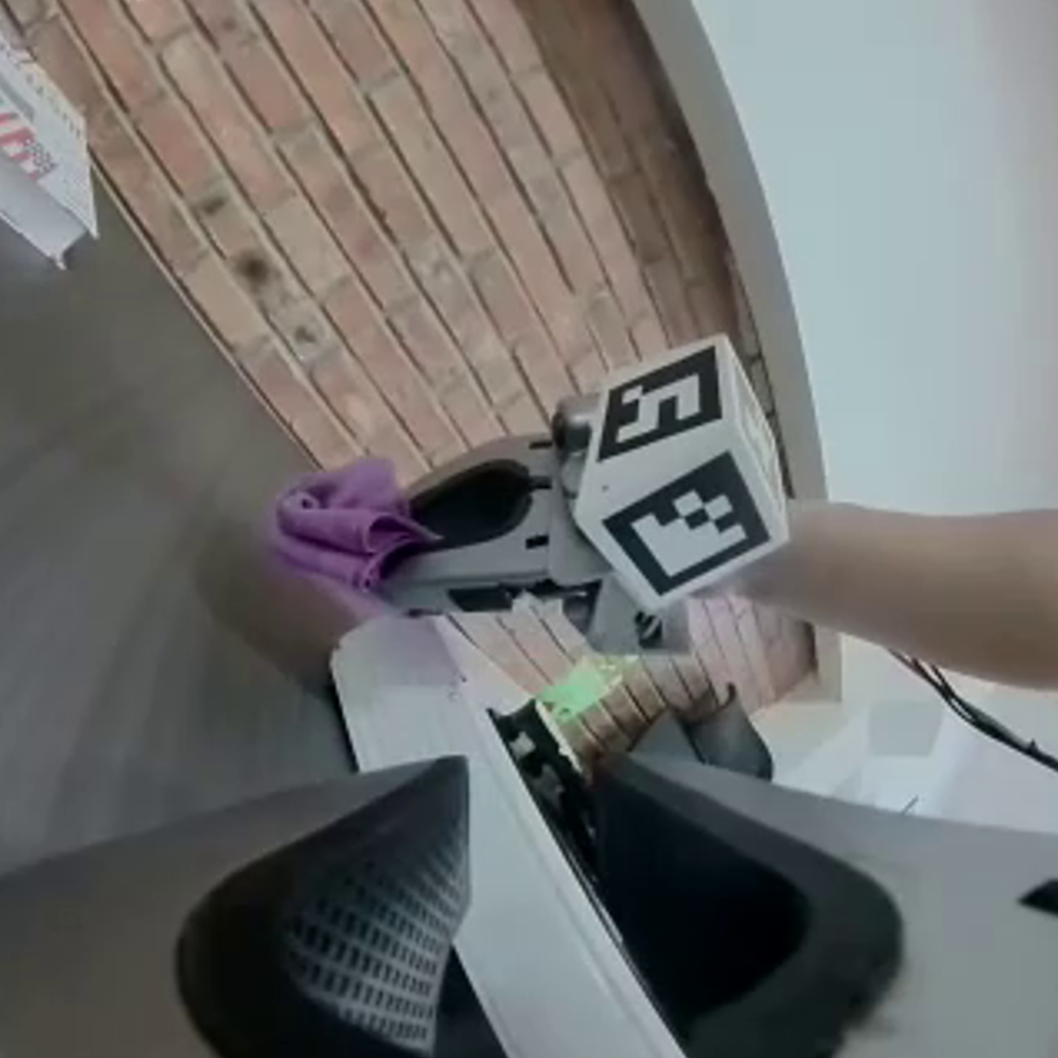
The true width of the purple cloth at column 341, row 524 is 6.4 centimetres.
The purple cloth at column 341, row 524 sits 21.3 centimetres from the camera.
